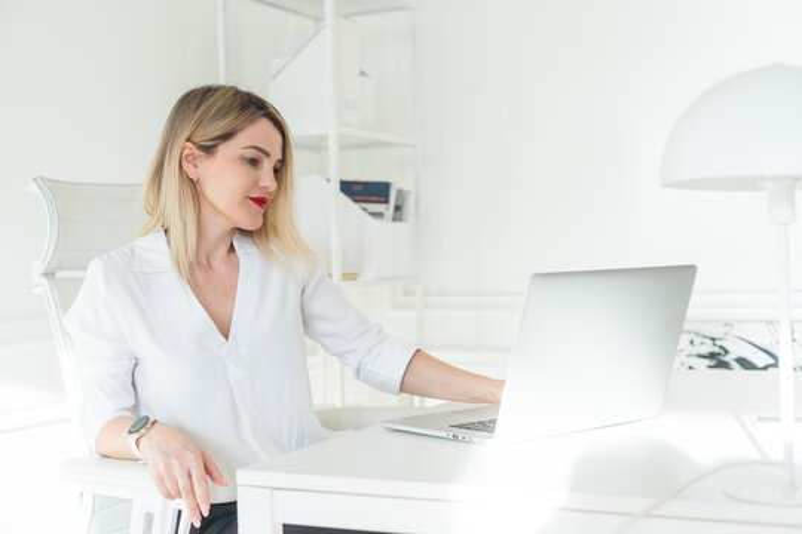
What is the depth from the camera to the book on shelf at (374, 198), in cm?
278.1
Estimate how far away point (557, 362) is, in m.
1.136
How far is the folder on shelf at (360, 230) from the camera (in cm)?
262.7
